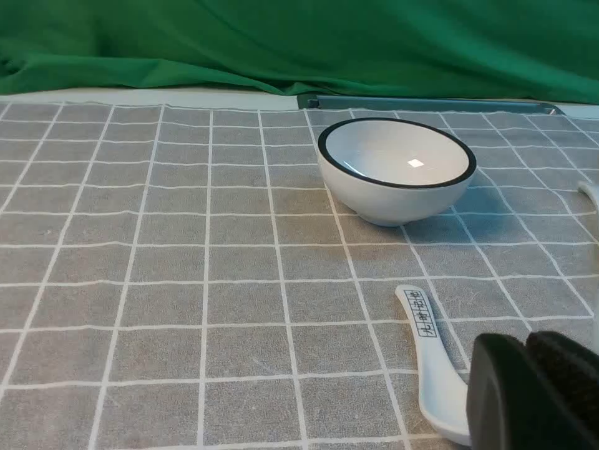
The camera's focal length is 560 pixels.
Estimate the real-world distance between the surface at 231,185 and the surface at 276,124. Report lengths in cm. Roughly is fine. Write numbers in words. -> Thirteen centimetres.
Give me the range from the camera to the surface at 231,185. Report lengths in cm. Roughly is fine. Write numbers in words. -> Forty-six centimetres.
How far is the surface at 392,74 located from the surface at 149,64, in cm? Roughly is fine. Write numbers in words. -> Twenty-seven centimetres.
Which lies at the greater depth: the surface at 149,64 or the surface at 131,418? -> The surface at 149,64.
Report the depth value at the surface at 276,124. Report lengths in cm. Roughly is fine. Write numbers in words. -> Fifty-six centimetres.
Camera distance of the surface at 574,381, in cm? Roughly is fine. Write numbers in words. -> Ten centimetres.
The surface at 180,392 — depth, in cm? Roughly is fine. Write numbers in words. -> Twenty-eight centimetres.
